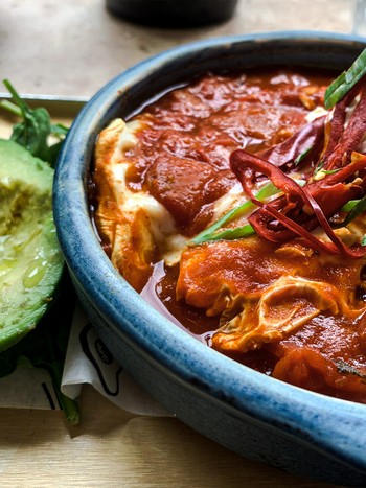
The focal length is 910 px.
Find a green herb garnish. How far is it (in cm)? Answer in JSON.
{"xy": [232, 216], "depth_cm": 33.7}
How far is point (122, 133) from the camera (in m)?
0.377
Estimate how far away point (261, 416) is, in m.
0.276
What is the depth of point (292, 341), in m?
0.306
